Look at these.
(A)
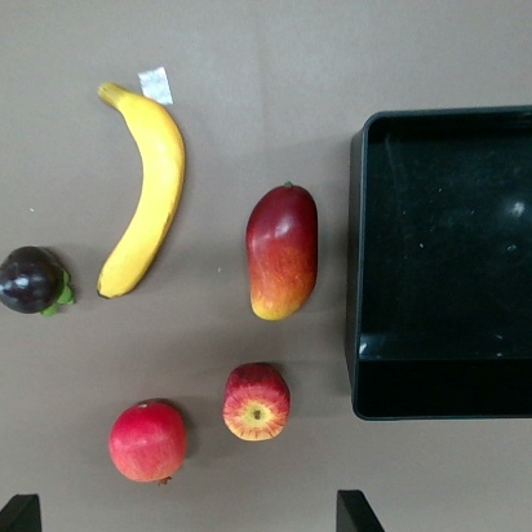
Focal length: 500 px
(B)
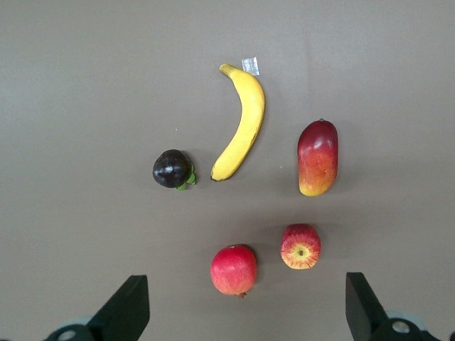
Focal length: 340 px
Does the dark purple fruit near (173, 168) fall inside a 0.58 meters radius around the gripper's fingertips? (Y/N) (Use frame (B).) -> Y.
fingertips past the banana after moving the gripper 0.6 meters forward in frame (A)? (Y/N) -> Y.
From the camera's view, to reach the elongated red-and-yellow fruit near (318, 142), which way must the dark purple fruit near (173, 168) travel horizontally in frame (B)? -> Right.
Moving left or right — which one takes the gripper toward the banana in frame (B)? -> Left.
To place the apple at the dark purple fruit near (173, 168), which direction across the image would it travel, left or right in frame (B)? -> Left.
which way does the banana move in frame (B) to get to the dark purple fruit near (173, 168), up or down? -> Down.
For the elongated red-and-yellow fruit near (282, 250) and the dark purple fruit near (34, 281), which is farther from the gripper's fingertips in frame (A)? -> The dark purple fruit.
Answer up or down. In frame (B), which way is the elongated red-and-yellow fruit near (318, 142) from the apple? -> Up.
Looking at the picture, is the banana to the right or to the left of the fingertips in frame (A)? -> Left.
